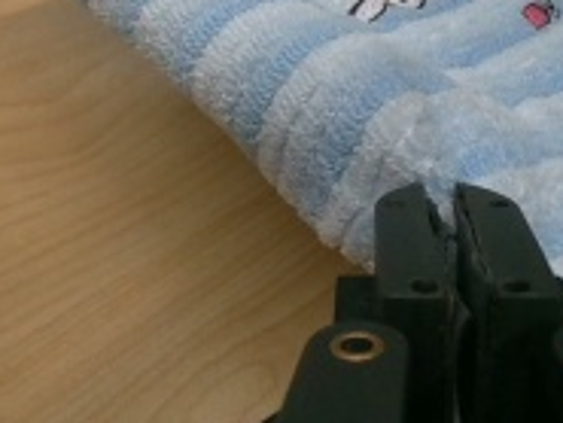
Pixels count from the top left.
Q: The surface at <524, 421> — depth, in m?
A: Approximately 0.078 metres
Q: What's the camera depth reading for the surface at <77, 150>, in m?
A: Approximately 0.210 metres
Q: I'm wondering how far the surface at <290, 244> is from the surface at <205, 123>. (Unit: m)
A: Approximately 0.055 metres
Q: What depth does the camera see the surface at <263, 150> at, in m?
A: Approximately 0.141 metres
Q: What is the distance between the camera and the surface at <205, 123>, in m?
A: Approximately 0.217 metres
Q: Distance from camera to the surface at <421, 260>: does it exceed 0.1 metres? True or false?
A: False
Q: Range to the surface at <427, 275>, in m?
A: Approximately 0.082 metres
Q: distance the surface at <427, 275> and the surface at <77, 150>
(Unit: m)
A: Approximately 0.153 metres
